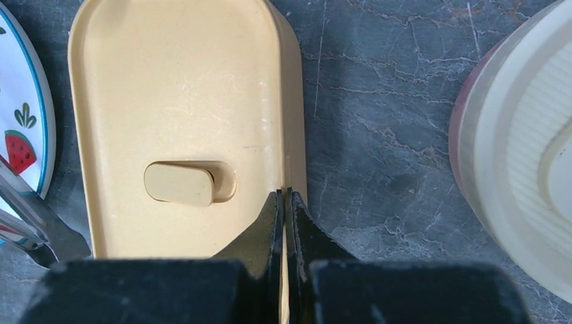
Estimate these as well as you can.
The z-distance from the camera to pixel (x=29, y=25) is 24 cm.
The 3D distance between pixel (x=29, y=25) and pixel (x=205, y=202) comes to 20 cm.
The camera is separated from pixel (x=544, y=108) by 11 cm.
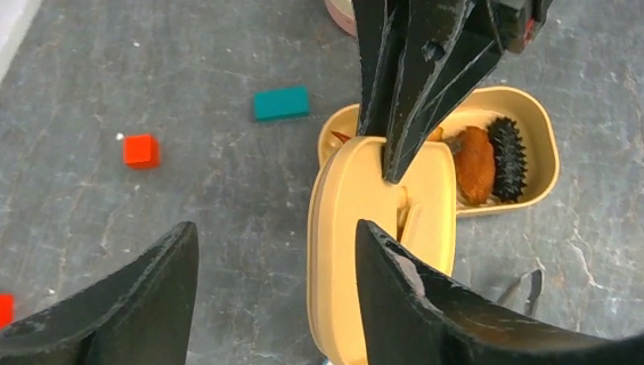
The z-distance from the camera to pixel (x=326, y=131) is 42 cm.
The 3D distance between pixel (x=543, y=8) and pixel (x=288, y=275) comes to 30 cm.
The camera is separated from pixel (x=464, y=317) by 8 cm.
